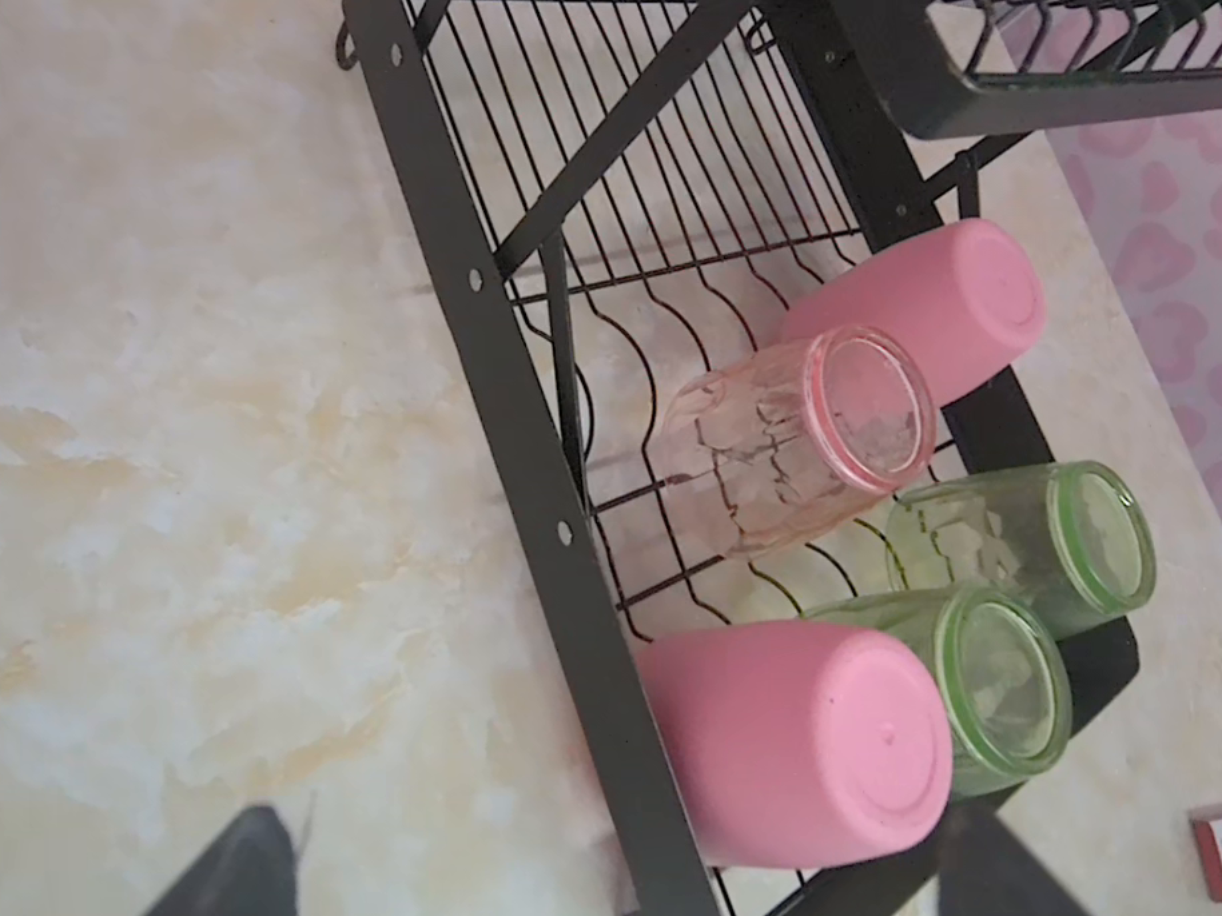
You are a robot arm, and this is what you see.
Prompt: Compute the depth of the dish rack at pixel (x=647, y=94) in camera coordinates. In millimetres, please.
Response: The dish rack at pixel (x=647, y=94) sits about 251 millimetres away.

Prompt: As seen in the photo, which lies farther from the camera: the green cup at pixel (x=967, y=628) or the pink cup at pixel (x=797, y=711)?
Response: The green cup is the more distant one.

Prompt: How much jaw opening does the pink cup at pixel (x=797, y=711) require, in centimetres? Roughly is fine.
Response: Maybe 9 centimetres.

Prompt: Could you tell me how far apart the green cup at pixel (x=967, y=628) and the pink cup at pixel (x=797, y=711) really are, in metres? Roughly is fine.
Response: Around 0.10 metres.

